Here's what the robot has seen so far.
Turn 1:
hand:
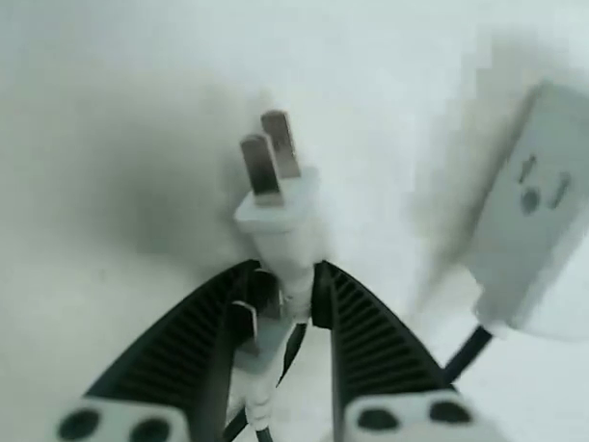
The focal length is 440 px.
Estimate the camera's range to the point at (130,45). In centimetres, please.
11.1
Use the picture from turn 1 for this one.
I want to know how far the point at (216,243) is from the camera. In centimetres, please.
14.2
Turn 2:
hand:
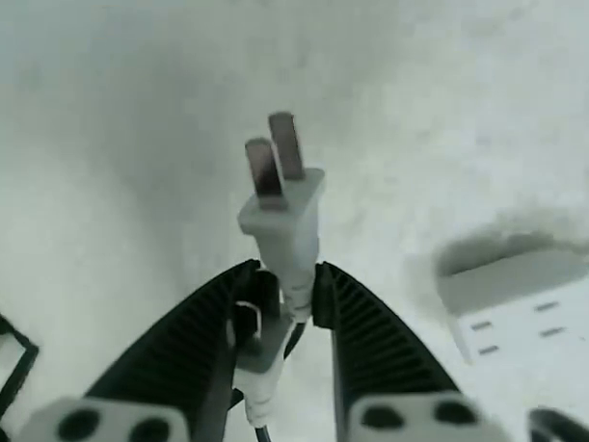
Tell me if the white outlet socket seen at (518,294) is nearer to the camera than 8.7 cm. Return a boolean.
false
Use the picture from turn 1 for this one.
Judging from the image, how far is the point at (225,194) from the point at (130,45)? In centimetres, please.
4.7
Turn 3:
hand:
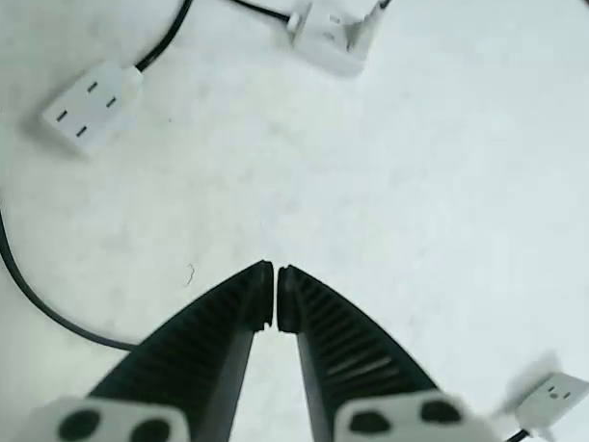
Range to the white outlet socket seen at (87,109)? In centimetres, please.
24.6
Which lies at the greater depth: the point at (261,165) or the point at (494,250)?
point at (494,250)
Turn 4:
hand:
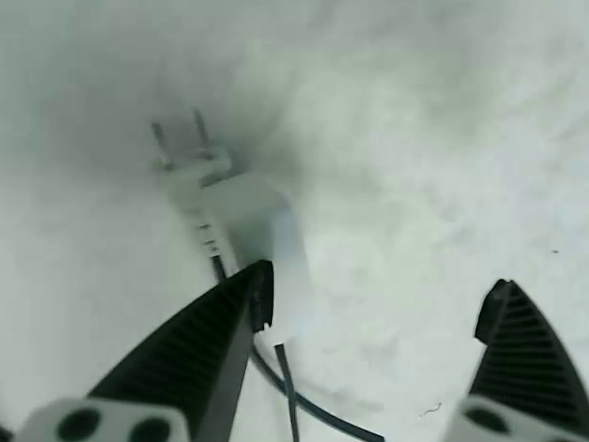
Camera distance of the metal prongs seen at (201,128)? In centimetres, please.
15.2
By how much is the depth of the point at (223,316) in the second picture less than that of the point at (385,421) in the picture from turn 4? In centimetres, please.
11.3
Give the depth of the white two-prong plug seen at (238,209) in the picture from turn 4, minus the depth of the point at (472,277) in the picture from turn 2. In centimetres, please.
-5.5
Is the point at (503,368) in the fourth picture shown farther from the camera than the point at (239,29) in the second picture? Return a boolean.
false
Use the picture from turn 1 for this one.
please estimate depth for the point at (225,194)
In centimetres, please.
13.2
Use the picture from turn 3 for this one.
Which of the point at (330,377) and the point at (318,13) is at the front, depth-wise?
point at (330,377)
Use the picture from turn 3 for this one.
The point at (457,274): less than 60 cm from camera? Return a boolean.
true
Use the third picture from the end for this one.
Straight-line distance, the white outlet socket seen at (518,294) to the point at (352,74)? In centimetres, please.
11.5
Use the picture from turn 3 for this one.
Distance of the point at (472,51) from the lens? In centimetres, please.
33.4
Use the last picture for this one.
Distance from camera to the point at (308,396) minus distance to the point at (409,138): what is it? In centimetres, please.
5.9
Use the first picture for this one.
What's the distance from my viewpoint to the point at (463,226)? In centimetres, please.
13.7
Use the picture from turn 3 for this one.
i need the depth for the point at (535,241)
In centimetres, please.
33.1
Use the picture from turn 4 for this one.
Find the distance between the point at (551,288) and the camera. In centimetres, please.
18.2
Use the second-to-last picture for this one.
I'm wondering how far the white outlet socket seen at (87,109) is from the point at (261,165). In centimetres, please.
10.5
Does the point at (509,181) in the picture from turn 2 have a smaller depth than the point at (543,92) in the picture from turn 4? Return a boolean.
false
